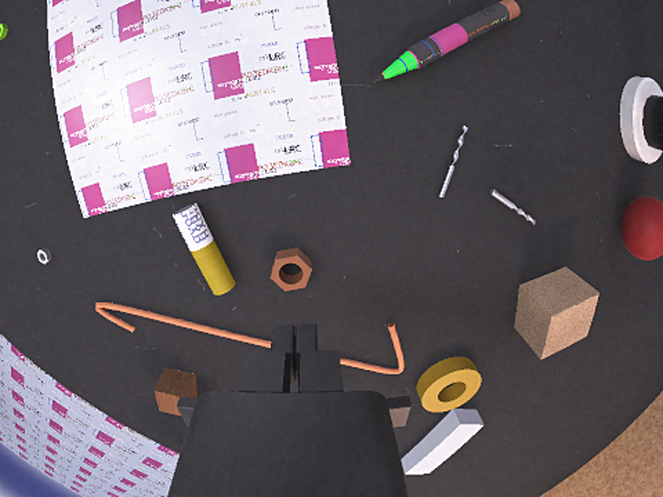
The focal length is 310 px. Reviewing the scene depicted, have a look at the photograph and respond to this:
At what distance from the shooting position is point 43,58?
0.14 m

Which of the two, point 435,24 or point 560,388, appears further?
point 560,388

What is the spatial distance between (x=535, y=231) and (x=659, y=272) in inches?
13.19

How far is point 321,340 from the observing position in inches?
10.19

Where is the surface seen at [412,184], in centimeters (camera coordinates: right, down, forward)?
(5.6, -4.4, 21.1)

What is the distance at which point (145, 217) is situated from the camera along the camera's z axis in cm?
20.1

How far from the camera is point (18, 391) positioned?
1.22 m

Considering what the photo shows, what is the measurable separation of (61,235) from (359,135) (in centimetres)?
25.4

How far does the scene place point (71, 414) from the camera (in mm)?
1306

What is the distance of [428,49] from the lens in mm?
160

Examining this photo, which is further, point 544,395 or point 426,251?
point 544,395

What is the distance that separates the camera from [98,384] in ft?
0.88

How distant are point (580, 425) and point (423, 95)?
727 millimetres

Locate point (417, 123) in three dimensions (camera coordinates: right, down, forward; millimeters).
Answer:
(58, -83, 193)

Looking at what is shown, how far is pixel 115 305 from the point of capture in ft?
0.73

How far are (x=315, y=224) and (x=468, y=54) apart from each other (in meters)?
0.16

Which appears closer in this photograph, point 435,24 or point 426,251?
point 435,24

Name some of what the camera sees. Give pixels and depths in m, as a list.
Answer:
- battery (203, 249): 0.197 m
- nut (290, 279): 0.224 m
- marker (450, 37): 0.157 m
- block (174, 388): 0.241 m
